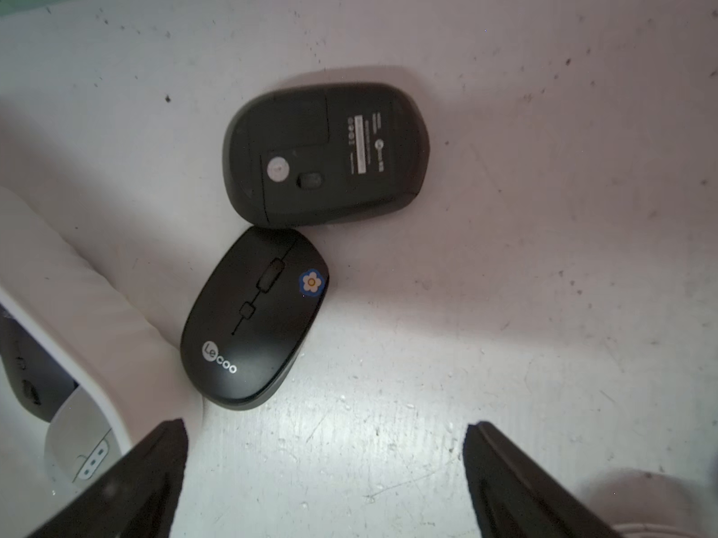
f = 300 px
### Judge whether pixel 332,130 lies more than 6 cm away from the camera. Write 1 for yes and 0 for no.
1

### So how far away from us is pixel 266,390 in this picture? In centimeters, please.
Around 14.8 cm.

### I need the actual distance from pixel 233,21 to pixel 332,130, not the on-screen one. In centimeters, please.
Straight line: 9.9 cm.

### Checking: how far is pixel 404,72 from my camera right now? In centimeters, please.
Depth: 15.7 cm.

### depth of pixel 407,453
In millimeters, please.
Pixel 407,453 sits about 166 mm away.

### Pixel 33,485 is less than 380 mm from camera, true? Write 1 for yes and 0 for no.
1

